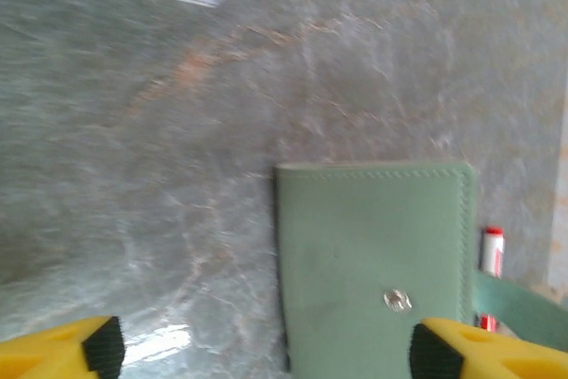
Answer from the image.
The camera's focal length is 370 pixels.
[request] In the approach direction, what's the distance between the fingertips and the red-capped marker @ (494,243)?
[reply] 209 mm
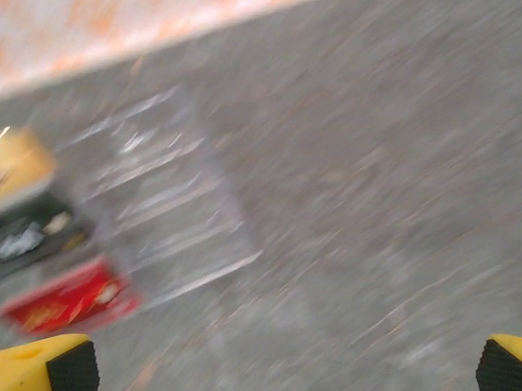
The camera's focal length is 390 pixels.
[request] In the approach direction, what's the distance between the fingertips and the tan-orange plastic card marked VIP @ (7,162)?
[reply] 175 mm
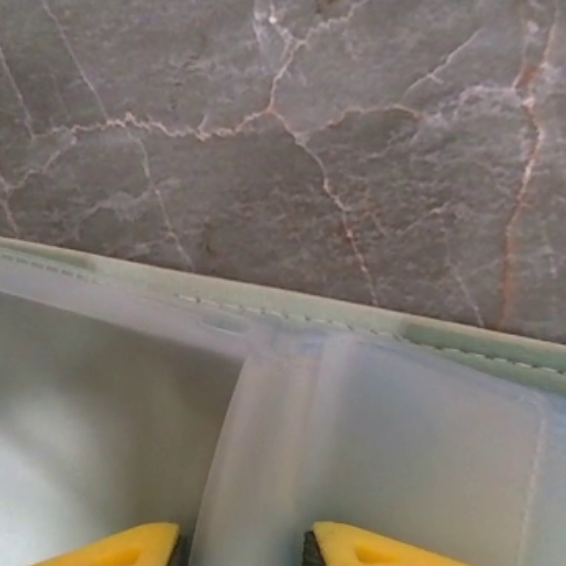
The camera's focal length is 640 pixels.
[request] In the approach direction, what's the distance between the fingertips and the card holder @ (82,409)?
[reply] 9 mm
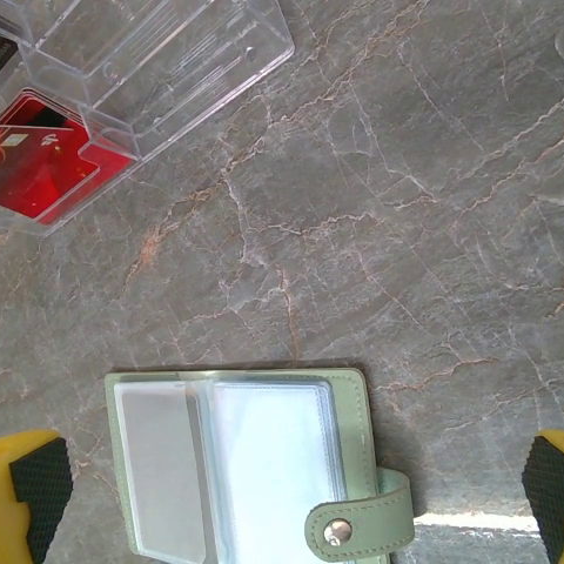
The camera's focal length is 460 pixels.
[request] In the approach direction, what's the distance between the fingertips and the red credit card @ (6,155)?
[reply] 137 mm
